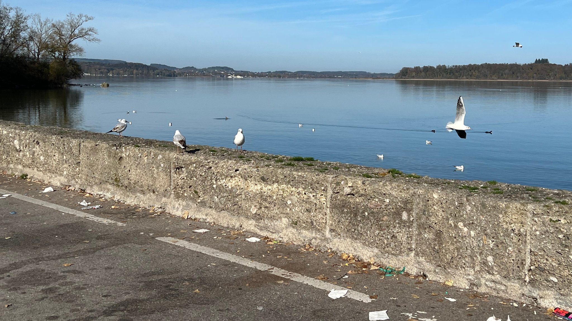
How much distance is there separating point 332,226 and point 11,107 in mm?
48727

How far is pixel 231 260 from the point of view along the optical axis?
5.11m

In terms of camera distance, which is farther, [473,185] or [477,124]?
[477,124]

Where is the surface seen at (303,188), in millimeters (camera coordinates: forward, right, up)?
(5500, 187, -292)

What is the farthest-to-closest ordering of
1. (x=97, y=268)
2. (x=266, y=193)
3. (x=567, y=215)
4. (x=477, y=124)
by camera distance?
(x=477, y=124), (x=266, y=193), (x=97, y=268), (x=567, y=215)

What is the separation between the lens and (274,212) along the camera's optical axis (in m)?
5.75

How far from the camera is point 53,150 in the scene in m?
8.29

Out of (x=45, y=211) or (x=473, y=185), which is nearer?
(x=473, y=185)

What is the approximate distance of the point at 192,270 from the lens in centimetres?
481

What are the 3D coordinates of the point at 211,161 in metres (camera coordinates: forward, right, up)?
(6.36, -0.92, -0.01)

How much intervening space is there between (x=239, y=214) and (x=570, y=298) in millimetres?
3461

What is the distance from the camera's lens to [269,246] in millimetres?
5566

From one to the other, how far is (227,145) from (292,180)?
69.5 feet

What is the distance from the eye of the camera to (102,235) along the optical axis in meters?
5.85

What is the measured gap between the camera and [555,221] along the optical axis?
13.1 feet

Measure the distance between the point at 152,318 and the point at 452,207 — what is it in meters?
2.63

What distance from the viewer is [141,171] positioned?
23.1ft

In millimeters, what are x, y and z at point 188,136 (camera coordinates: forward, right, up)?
(30203, -5626, 1409)

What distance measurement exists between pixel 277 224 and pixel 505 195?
239 cm

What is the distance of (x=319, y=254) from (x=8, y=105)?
51.0 metres

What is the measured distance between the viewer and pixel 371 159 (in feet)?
76.1

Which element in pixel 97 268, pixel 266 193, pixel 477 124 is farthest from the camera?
pixel 477 124

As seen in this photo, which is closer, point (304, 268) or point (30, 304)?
point (30, 304)
